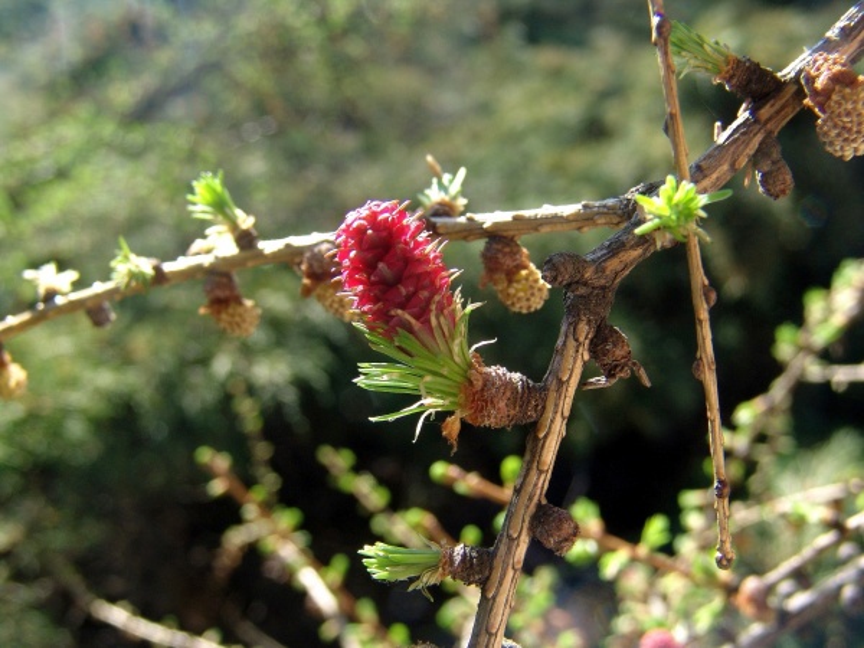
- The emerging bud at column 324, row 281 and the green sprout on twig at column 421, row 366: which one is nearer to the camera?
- the green sprout on twig
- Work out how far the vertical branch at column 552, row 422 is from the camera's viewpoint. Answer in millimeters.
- ~163 mm
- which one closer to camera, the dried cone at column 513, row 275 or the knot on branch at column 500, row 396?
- the knot on branch
